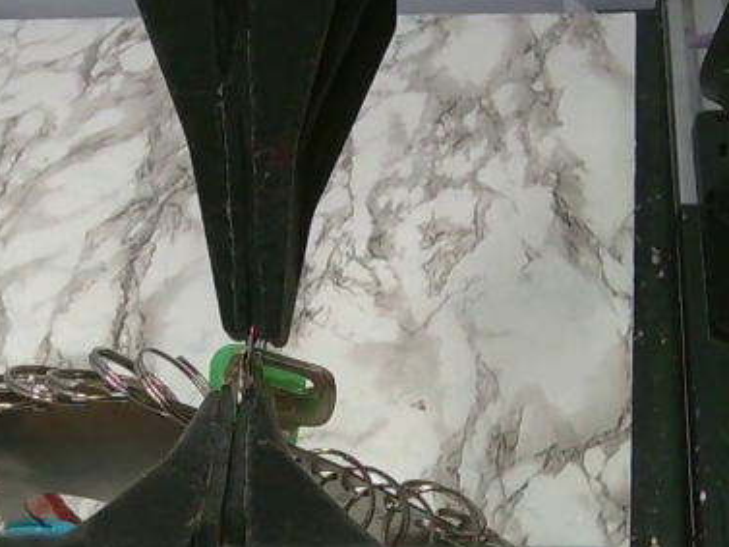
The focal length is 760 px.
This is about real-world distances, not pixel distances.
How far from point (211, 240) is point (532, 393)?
0.317 meters

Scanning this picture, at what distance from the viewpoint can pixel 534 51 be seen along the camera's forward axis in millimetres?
647

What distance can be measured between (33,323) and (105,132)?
0.693ft

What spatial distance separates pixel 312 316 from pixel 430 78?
0.260 metres

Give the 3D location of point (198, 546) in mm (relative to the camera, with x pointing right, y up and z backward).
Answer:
(-17, -28, -75)

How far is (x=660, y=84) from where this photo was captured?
606 mm

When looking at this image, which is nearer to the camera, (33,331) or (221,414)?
(221,414)

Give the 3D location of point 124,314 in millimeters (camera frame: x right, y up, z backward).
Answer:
(-158, -26, -484)

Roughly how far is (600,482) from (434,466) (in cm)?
8.1

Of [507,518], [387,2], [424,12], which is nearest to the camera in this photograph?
[387,2]

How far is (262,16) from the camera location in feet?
0.376

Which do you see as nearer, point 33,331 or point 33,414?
point 33,414

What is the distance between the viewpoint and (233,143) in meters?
0.126

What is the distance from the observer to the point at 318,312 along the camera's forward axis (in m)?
0.472

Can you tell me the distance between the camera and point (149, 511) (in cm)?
8.4

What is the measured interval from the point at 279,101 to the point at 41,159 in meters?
0.557

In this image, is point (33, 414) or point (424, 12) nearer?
point (33, 414)

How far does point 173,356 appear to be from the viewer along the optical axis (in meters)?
0.457

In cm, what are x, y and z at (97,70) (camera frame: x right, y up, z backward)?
(-25.2, 19.2, -70.1)

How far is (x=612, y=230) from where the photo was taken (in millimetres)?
501

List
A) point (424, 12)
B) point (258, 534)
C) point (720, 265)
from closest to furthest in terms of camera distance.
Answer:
point (258, 534), point (720, 265), point (424, 12)

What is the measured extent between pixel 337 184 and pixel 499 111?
14.1cm

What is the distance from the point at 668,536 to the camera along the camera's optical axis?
0.371 metres
